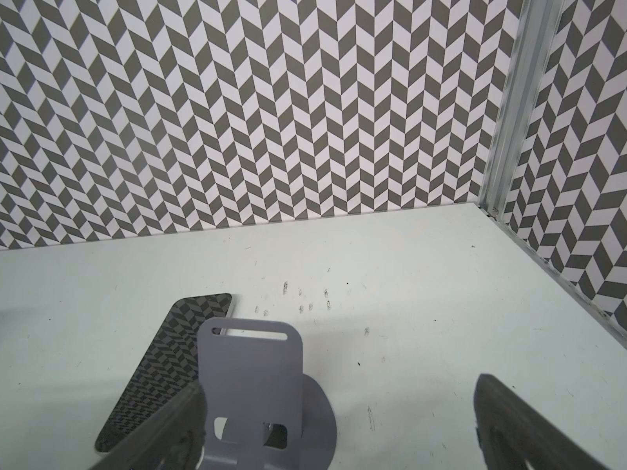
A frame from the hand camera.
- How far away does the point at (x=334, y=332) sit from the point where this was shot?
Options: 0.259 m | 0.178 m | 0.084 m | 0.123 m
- 0.259 m
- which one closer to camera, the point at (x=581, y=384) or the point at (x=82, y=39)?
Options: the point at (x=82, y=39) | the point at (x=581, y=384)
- the point at (x=581, y=384)
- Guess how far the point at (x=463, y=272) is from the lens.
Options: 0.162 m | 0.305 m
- 0.305 m
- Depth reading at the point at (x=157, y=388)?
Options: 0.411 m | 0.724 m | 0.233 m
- 0.233 m
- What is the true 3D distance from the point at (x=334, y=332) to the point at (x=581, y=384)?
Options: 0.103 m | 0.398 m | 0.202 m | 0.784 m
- 0.202 m
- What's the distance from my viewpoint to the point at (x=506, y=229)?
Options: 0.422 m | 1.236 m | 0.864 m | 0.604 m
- 0.422 m
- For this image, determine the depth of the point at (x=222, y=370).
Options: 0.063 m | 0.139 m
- 0.139 m
